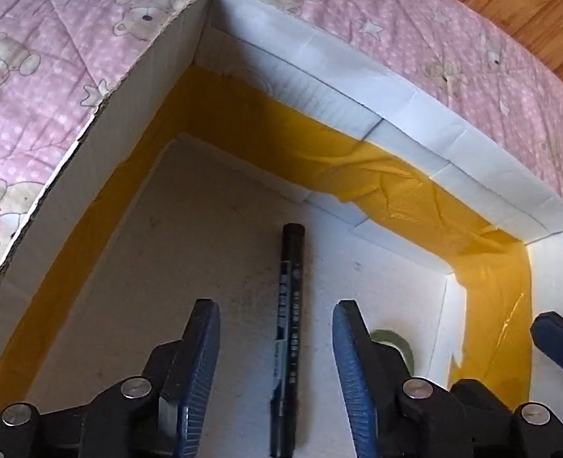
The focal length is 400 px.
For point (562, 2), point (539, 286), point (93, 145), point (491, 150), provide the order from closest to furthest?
point (93, 145) → point (491, 150) → point (539, 286) → point (562, 2)

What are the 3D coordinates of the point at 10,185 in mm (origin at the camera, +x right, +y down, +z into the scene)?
(-155, -23, 194)

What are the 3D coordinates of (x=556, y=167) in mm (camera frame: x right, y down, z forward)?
(326, -68, 396)

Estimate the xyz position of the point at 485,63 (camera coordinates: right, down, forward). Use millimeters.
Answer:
(243, -191, 406)

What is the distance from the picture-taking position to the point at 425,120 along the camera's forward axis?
0.528ft

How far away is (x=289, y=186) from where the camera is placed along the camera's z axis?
0.240m

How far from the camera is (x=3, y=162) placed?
196 millimetres

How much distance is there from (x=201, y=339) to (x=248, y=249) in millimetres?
135

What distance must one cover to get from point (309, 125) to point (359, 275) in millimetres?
107

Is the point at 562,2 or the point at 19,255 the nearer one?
the point at 19,255

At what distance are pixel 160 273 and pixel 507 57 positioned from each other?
1.572ft

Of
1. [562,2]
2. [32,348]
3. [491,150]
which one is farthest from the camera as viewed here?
[562,2]

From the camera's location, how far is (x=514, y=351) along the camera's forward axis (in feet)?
0.624

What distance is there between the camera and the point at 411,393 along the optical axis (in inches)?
3.07

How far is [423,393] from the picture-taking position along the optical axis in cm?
7.7

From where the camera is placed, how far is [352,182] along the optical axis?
220mm

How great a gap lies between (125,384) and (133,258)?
0.453 feet

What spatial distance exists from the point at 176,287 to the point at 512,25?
1.767ft

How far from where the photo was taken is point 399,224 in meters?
0.237

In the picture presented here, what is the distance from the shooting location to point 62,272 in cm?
13.4

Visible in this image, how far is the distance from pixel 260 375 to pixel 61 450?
0.509ft

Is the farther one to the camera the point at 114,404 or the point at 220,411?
the point at 220,411

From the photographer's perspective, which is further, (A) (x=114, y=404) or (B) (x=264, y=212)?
(B) (x=264, y=212)
